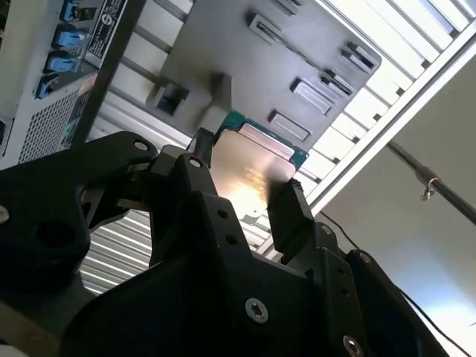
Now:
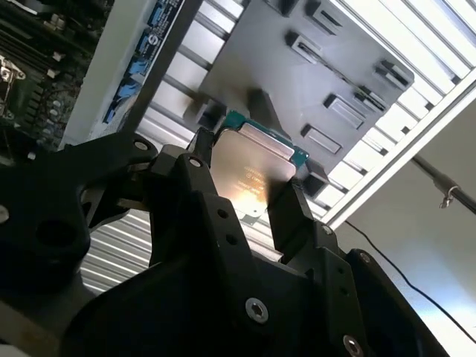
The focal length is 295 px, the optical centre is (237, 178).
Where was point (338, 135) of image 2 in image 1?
[306, 121]
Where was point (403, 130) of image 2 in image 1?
[375, 117]
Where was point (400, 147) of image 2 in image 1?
[372, 135]
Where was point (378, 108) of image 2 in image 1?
[345, 93]
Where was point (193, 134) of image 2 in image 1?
[157, 120]
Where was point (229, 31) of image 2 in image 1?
[187, 12]
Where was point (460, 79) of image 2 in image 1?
[429, 63]
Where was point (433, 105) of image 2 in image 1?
[404, 91]
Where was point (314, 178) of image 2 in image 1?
hidden
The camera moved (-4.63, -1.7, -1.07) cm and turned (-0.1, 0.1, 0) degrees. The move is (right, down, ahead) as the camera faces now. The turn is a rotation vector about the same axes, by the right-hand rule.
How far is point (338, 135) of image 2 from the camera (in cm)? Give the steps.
In image 1: (306, 121)
Lens distortion: small
With the camera's turn undone = (306, 121) rotated by (0.1, -0.1, 0) degrees = (305, 120)
Disparity in x = 305 - 338 = -33 px
Pixels from centre = 305 - 237 = 68 px
Depth = (focal length · move right - pixels from centre · move ahead) / disparity = (295 · (-4.63) - 68 · (-1.07)) / (-33) = (-1365.85 - (-72.76)) / (-33) = -1293.09 / (-33) = 39.2 cm
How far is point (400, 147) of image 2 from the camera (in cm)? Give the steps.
In image 1: (372, 135)
Lens distortion: small
With the camera's turn undone = (372, 135) rotated by (0.1, -0.1, 0) degrees = (371, 135)
Disparity in x = 371 - 400 = -29 px
Pixels from centre = 371 - 237 = 134 px
Depth = (focal length · move right - pixels from centre · move ahead) / disparity = (295 · (-4.63) - 134 · (-1.07)) / (-29) = (-1365.85 - (-143.38)) / (-29) = -1222.47 / (-29) = 42.2 cm
